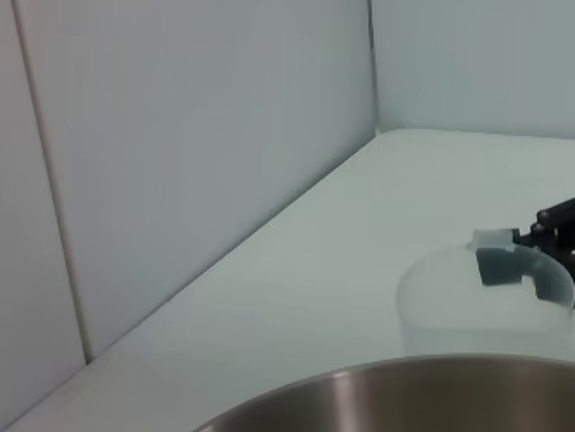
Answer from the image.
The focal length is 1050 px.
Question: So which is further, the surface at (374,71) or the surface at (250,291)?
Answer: The surface at (374,71).

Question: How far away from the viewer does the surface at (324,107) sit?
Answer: 792 mm.

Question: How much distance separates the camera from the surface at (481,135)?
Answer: 845 mm.

